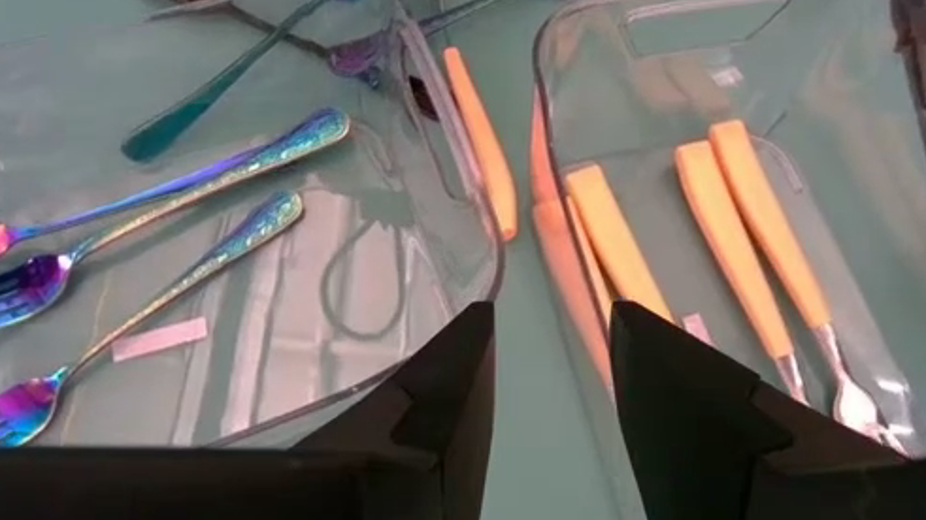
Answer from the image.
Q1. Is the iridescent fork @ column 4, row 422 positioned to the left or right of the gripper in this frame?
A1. left

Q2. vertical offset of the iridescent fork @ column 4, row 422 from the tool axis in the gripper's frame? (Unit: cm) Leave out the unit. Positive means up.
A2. -10.3

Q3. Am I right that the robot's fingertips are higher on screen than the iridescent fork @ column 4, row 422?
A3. yes

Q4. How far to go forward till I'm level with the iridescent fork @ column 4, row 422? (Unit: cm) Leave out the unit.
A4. 10.0

